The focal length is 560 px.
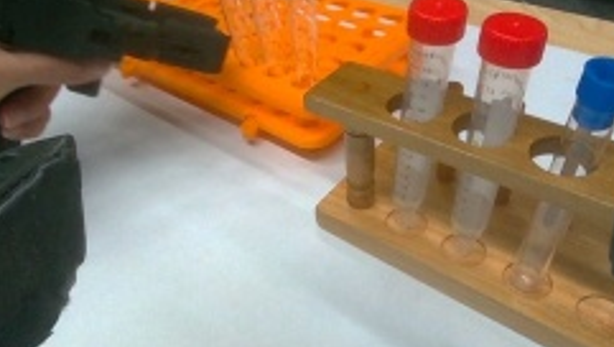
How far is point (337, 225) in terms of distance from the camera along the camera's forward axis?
288 millimetres

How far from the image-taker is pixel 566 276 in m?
0.24

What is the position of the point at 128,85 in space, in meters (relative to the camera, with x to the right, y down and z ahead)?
(-0.142, -0.070, 0.431)

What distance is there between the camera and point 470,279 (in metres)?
0.25

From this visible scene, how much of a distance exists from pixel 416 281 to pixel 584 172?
10.3cm

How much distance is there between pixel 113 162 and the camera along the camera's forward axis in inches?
14.12

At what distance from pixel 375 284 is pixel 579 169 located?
11.3cm

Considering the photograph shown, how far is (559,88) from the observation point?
37.0cm

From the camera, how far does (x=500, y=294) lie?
24.2 centimetres

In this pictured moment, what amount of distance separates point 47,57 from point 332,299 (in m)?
0.18

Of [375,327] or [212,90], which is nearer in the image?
[375,327]

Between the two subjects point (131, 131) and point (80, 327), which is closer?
point (80, 327)

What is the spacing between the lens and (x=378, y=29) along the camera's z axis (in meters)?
0.36

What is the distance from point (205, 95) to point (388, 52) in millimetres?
126

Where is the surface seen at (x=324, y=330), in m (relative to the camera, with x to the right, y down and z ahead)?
(0.008, 0.069, 0.254)

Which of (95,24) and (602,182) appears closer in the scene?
(602,182)

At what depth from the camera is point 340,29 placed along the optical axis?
1.211 feet
